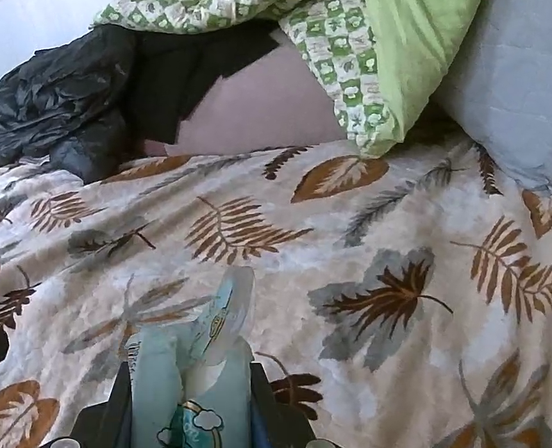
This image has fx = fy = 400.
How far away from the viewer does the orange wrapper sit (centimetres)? Not found.
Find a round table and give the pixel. Round table not found.
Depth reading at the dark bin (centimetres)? Not in the image.
